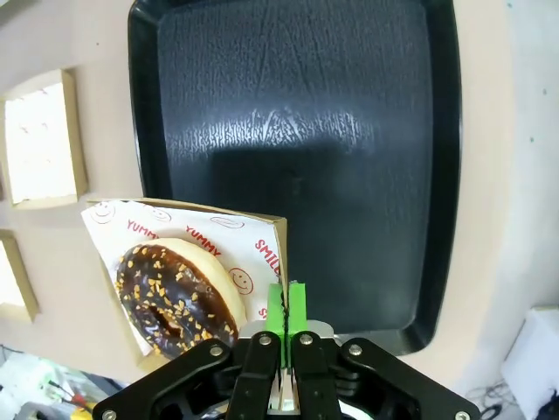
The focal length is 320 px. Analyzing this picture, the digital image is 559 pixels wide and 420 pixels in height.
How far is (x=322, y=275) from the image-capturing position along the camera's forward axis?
1.032ft

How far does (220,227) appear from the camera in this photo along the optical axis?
15.0 centimetres

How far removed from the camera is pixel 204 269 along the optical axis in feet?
0.490

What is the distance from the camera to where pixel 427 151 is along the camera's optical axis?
0.878ft

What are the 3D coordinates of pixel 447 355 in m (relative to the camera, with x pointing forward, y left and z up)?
(0.350, -0.221, -0.184)

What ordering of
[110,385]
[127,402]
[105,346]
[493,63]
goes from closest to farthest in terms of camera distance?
[127,402], [493,63], [105,346], [110,385]

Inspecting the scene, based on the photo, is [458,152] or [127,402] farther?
[458,152]

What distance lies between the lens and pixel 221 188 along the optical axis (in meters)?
0.293

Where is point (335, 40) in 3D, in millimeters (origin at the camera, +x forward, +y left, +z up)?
(243, -48, 152)

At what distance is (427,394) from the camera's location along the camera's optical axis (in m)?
0.074

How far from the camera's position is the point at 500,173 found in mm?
270

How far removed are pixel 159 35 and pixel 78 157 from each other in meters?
0.157

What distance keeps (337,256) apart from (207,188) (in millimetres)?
142

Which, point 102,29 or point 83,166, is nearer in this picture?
point 102,29

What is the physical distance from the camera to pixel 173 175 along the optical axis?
292 millimetres

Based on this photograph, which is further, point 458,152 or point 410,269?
point 410,269

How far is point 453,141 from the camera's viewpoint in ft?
0.799

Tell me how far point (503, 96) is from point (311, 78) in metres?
0.197

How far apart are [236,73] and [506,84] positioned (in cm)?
26.6

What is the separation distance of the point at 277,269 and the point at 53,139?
31.9cm

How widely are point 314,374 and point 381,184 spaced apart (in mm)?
222

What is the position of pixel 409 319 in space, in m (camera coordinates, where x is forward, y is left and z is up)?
(0.327, -0.147, -0.118)

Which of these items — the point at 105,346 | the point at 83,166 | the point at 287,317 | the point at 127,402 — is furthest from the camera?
the point at 105,346
